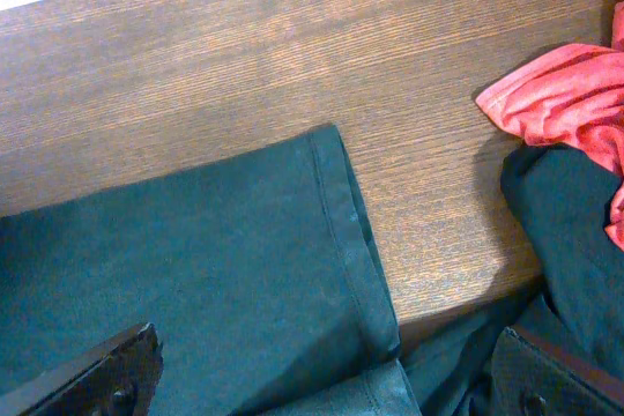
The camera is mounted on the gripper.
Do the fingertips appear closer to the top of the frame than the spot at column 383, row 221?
No

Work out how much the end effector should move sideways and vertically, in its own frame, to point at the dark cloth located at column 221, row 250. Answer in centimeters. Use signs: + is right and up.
-8.4, -8.1

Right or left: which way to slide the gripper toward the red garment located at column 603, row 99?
right

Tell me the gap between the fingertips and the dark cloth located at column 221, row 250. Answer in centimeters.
21.4

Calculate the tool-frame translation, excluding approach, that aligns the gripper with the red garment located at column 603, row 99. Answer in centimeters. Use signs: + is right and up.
20.0, 3.0

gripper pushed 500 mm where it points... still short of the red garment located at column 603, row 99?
No

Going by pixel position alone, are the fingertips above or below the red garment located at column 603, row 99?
Below

